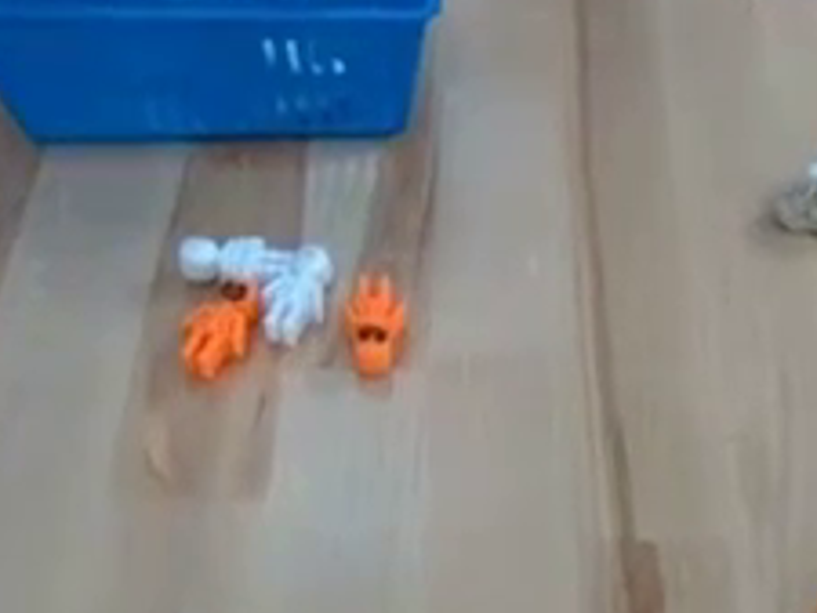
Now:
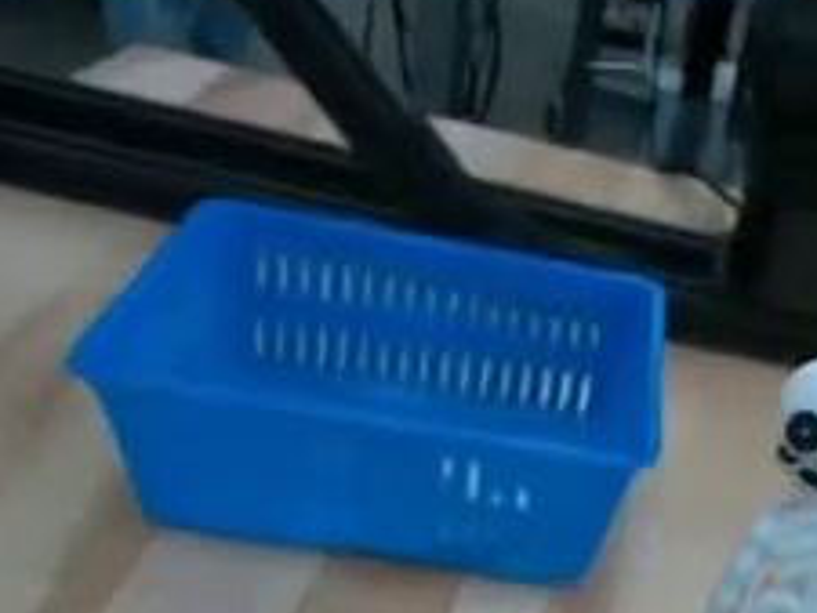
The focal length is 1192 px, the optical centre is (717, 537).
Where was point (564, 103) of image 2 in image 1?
out of view
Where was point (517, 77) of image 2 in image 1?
out of view
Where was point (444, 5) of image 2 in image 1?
out of view
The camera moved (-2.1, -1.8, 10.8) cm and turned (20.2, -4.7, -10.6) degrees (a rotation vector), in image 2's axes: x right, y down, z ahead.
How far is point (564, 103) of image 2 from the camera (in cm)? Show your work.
Match in image 1: out of view, so can't triangulate
Depth: about 263.5 cm
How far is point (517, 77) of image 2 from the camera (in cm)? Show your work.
Match in image 1: out of view, so can't triangulate
Depth: about 281.1 cm
